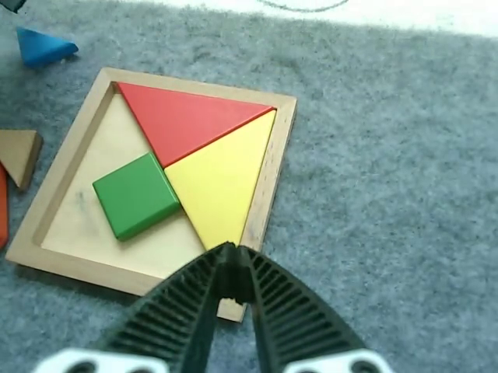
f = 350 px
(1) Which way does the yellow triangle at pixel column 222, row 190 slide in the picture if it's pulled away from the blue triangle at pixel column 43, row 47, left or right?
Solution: Right.
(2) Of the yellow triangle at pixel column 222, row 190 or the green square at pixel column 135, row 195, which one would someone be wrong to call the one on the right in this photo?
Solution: The green square.
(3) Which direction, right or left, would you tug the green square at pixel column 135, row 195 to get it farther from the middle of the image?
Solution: Left.
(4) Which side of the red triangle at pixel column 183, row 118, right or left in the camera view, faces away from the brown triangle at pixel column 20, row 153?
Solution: Right.
